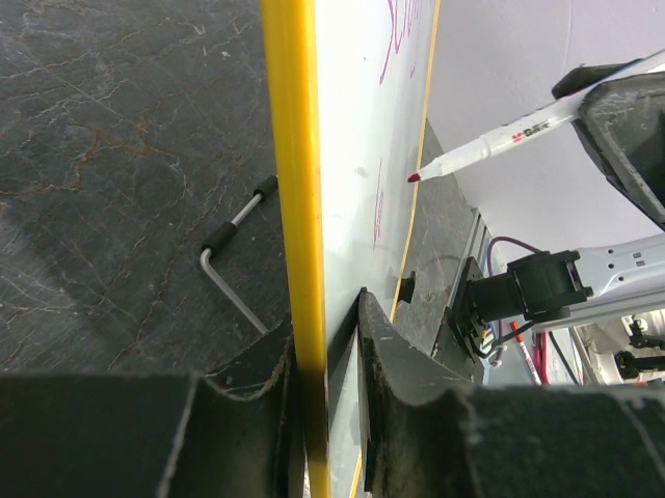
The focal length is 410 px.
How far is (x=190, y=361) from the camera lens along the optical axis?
8.43 inches

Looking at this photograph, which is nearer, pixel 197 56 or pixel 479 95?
pixel 197 56

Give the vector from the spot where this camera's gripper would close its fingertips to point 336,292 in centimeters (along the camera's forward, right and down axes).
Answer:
(-4.9, 0.2, -0.9)

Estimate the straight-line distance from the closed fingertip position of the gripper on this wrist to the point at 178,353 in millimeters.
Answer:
106

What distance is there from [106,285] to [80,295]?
0.013m

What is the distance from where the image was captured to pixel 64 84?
20.6cm

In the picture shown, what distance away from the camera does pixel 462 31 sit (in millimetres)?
717

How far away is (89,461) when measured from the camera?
0.096 feet

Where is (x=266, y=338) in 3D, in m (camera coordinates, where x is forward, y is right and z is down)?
(0.103, -0.018, 0.023)

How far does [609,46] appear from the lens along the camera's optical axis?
64.0cm

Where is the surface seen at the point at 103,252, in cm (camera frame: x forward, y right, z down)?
(19.5, -11.3, 0.1)

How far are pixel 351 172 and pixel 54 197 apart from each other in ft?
0.520

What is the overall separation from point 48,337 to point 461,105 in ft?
2.508

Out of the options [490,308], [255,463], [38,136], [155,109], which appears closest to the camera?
[255,463]

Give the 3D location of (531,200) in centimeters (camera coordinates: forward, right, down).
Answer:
(80.0, 38.0, -9.7)

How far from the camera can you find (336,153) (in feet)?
0.264

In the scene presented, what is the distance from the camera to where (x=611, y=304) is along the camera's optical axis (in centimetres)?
72.1

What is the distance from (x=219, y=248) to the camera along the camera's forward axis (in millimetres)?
253

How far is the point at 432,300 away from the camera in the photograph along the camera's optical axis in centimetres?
50.6

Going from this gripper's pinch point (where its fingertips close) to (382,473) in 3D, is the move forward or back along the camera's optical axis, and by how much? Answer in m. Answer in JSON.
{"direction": "back", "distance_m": 0.081}

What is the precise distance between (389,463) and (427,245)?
1.662 feet

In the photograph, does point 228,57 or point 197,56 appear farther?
point 228,57

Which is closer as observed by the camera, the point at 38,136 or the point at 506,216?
the point at 38,136

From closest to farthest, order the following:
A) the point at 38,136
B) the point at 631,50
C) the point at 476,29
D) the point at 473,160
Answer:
the point at 473,160
the point at 38,136
the point at 631,50
the point at 476,29

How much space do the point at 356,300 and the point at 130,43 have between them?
0.751 feet

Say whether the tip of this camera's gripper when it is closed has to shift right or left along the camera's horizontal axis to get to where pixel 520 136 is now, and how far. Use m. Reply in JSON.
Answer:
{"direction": "right", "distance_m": 0.075}

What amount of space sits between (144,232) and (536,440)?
8.72 inches
